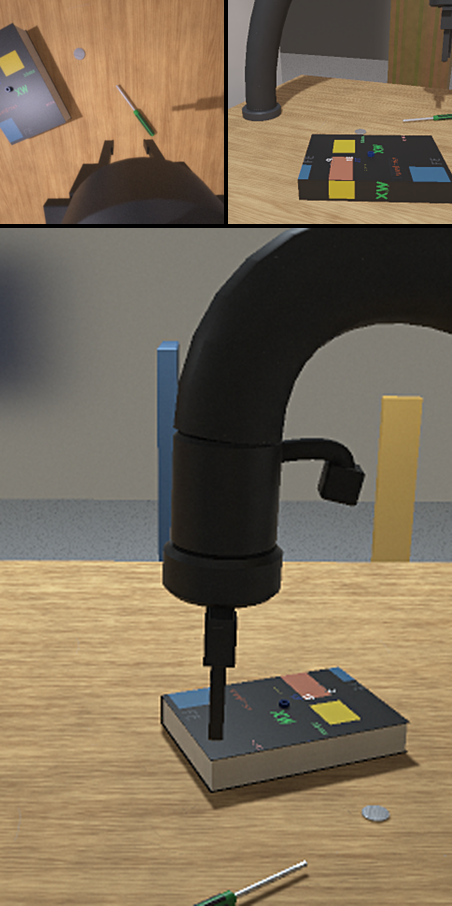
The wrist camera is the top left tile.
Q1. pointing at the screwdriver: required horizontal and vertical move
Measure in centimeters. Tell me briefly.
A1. 3 cm right and 1 cm up should do it.

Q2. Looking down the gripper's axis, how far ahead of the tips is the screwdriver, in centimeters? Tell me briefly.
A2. 13 cm in the pointing direction.

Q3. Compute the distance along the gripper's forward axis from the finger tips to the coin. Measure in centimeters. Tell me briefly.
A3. Around 14 cm to go.

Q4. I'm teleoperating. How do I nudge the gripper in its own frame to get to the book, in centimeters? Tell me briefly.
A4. About 20 cm left, 8 cm up and 11 cm forward.

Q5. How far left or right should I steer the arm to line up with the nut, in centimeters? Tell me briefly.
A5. From here, 24 cm left.

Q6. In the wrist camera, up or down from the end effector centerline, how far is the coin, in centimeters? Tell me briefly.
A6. Roughly 14 cm up.

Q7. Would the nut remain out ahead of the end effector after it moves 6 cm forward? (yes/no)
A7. yes

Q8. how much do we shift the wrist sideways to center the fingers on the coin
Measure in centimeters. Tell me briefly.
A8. Something like 10 cm left.

